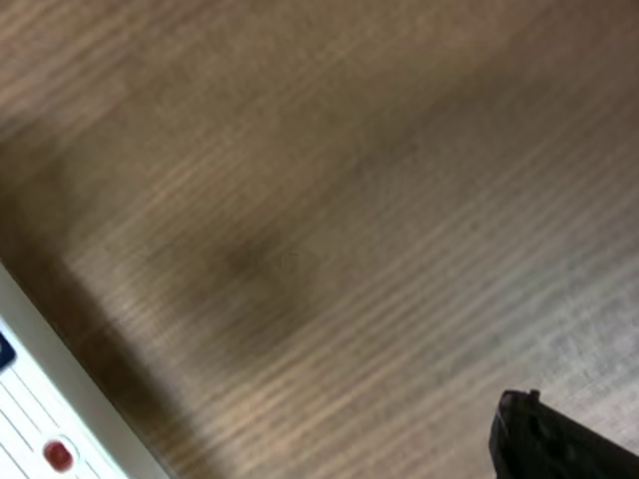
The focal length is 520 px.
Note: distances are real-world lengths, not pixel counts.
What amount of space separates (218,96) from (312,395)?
82 millimetres

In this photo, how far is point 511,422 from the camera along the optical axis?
96mm

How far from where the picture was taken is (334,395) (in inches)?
5.54

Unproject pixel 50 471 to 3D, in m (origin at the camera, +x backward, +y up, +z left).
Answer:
(-0.111, -0.053, 0.061)

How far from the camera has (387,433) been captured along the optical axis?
0.14 m

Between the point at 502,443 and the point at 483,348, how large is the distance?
48 millimetres

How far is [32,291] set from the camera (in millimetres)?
126

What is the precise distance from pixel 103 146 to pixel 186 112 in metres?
0.02

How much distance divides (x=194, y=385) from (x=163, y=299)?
0.02 m

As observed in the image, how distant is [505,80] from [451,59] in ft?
0.05

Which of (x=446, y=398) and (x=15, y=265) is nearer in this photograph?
(x=15, y=265)

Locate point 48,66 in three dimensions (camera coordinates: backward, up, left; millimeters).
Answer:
(-122, 44, 69)

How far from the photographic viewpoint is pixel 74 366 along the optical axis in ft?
0.41

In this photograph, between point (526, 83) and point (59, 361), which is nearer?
point (59, 361)

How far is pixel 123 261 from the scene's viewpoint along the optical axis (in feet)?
0.42

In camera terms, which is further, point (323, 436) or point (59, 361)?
point (323, 436)

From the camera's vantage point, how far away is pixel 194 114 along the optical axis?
0.13 meters

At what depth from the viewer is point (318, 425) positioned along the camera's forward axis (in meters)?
0.14

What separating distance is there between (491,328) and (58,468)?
11.3cm

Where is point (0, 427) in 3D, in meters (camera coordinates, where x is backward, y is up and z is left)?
(-0.108, -0.042, 0.071)

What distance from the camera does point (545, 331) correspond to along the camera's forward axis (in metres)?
0.15
